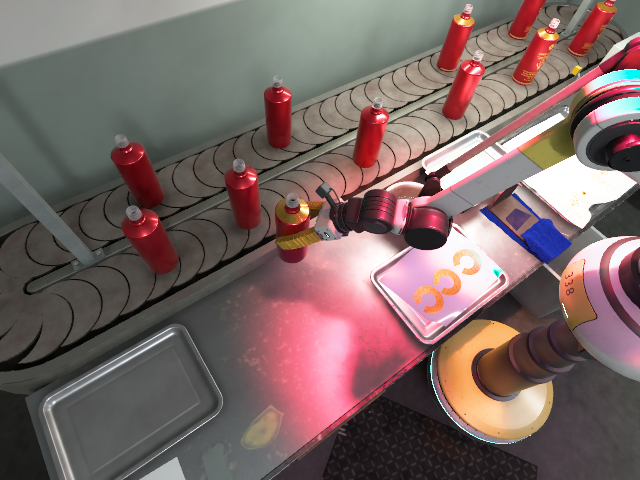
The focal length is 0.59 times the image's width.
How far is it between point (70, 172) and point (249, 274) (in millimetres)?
756

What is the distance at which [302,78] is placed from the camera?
5.291 feet

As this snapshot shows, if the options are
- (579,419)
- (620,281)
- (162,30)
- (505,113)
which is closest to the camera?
(620,281)

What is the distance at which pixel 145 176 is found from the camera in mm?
1018

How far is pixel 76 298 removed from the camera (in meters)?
0.967

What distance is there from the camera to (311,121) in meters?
1.351

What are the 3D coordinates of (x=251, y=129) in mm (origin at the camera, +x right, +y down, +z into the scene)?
(-236, -381, 1321)

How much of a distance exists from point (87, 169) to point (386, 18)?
1338 mm

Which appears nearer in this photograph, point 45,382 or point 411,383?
point 45,382

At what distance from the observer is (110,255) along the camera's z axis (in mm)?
1036

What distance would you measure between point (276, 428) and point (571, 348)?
2.654 feet

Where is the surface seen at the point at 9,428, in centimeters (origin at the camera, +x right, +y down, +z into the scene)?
(-122.8, 74.5, 151.4)

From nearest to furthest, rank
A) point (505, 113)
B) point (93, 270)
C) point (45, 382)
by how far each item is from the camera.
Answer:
point (45, 382) < point (93, 270) < point (505, 113)

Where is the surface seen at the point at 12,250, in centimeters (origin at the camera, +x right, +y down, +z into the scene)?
(-82.1, 2.8, 102.3)

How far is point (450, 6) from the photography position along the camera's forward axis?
1833mm

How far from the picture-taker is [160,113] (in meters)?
1.339

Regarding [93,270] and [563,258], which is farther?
[563,258]

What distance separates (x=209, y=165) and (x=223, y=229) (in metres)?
0.250

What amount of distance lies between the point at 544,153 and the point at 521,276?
26.03 inches

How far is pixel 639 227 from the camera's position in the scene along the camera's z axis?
2.241m

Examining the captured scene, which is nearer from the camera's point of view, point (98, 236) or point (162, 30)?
point (98, 236)

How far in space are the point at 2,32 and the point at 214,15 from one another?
0.552 m

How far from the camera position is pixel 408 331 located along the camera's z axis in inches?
40.82
